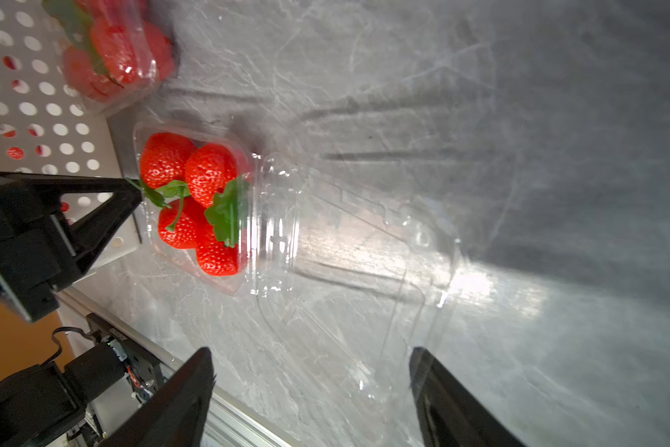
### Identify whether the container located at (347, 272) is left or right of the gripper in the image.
right

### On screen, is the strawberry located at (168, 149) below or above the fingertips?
above

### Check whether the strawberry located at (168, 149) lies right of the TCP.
no

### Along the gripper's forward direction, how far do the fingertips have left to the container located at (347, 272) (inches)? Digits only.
2.5

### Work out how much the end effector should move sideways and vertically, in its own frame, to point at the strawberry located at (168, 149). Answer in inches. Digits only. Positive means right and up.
(-3.8, 2.0)

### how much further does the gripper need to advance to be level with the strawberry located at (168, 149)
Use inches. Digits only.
4.1

